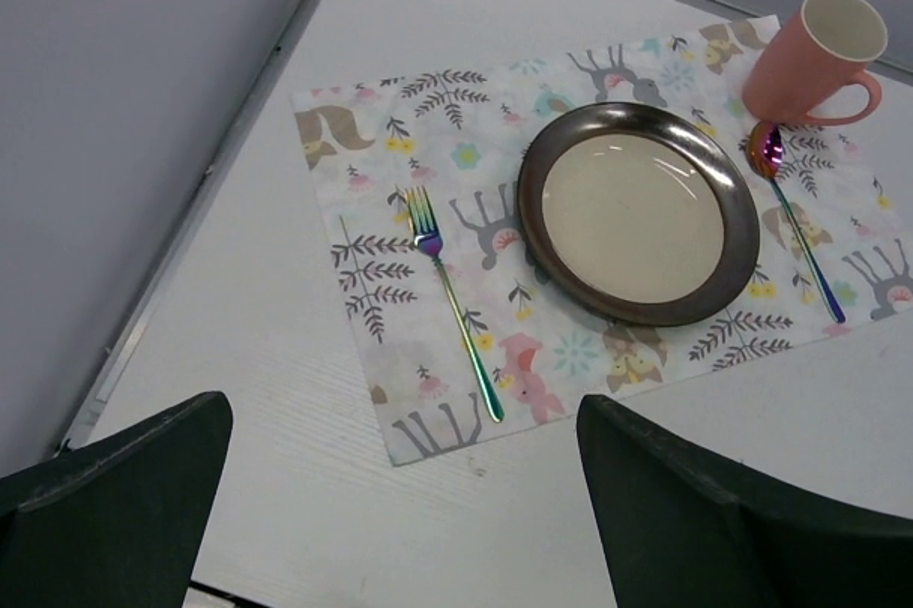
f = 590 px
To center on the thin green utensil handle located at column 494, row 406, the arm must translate right.
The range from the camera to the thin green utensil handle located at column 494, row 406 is 47.4 cm.
